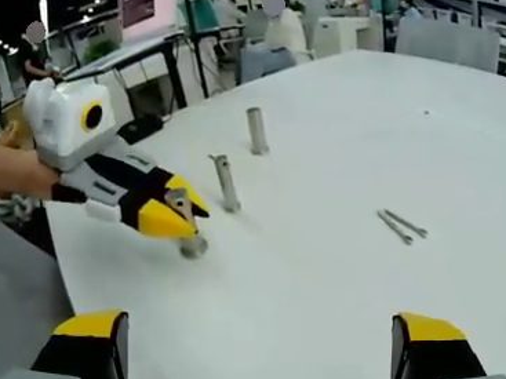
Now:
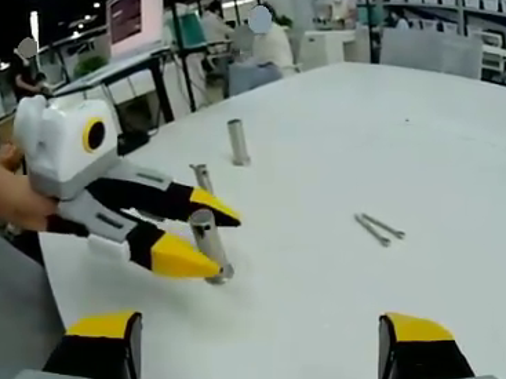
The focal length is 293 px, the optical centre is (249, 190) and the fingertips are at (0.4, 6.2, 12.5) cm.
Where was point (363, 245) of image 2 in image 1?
[384, 242]
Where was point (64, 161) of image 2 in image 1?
[64, 138]
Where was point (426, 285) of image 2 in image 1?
[444, 285]
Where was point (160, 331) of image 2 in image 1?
[167, 320]
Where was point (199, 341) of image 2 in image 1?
[204, 330]
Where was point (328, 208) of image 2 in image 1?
[347, 202]
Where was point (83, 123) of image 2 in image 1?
[82, 106]
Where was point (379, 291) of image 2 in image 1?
[398, 289]
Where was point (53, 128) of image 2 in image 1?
[56, 110]
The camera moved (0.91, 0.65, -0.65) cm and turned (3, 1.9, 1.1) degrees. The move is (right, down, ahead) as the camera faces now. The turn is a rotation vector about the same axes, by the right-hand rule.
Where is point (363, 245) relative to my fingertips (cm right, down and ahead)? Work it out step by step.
Same point in image 1: (384, 242)
Lens distortion: too large to triangulate
Depth by eye ~ 24.8 cm
Right of the camera ~ 10.3 cm
Down from the camera ~ 4.9 cm
Offset = (right, down, depth) - fingertips = (10.3, 4.9, 24.8) - (0.4, 6.2, 12.5) = (9.9, -1.3, 12.3) cm
If I closed now, would that point be between the fingertips? no
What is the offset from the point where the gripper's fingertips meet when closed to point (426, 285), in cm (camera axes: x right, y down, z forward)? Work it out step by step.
Same point in image 1: (444, 285)
Lens distortion: too large to triangulate
Depth by eye ~ 19.4 cm
Right of the camera ~ 14.1 cm
Down from the camera ~ 7.6 cm
Offset = (right, down, depth) - fingertips = (14.1, 7.6, 19.4) - (0.4, 6.2, 12.5) = (13.7, 1.4, 6.9) cm
If I closed now, would that point be between the fingertips? no
